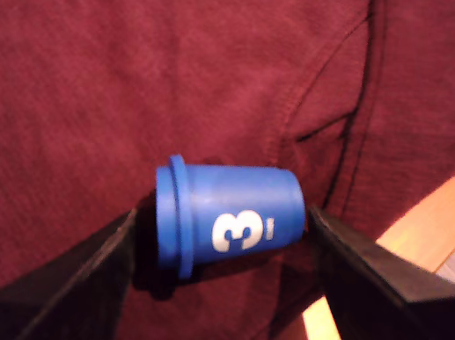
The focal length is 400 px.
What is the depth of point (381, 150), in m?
0.150
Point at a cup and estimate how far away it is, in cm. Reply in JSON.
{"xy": [217, 212], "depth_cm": 11.1}
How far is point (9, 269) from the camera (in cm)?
12.3
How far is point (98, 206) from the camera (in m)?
0.137
